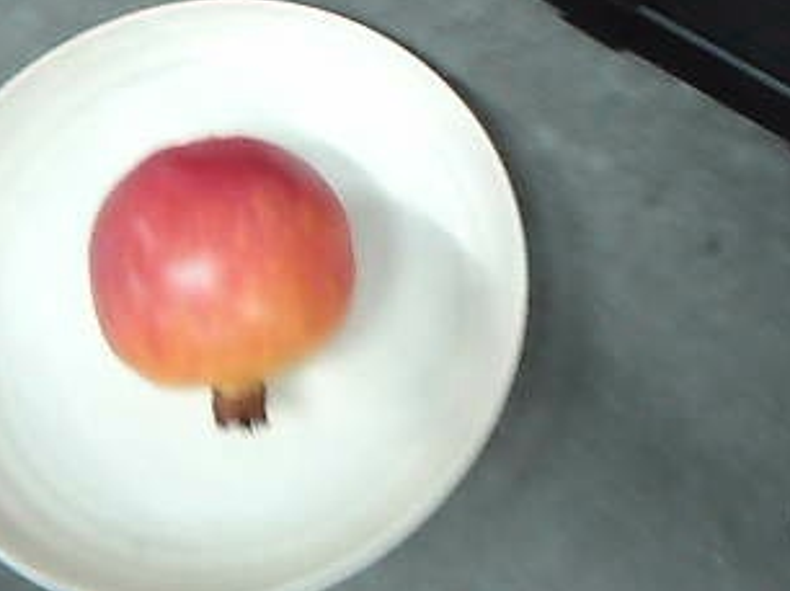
If you stood behind the camera looking the way it points, which hand would be on the side of the pomegranate at [223, 269]: left or right?
left
Is the horizontal gap from the white plate at [101, 483] to the right edge bigger than half the image width?
yes
Would it be wrong to call the pomegranate at [223, 269] the larger one compared with the white plate at [101, 483]?
yes
If you rescaled a life-size picture of the pomegranate at [223, 269] to the real size of the white plate at [101, 483], would it get bigger?
yes
